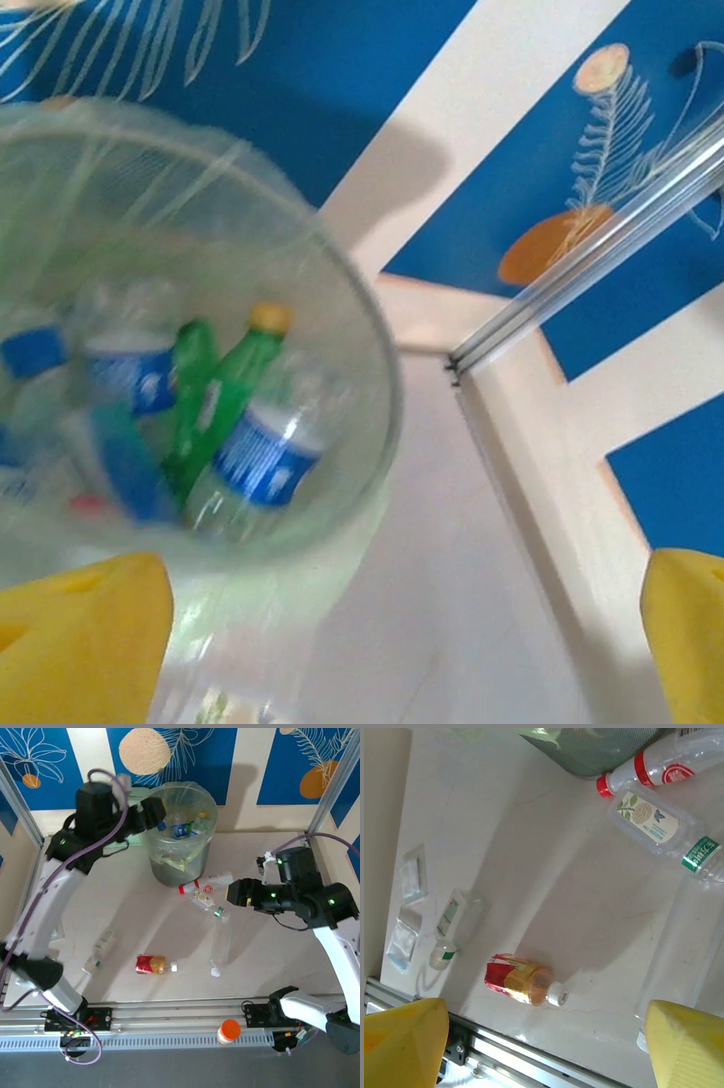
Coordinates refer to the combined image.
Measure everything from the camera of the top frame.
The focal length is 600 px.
In the left-right direction, how far is the bin at (x=365, y=362) from the fingers? (in cm) Tell me briefly.
2.3 cm to the left, approximately.
What's the distance from my viewpoint to the blue-labelled bottle at (x=263, y=460)? (in cm) Tell me briefly.
I'd say 34.1 cm.
from the fingertips, is the green bottle at (x=237, y=377) under 26 cm away
Write 1 for yes and 0 for no.
0
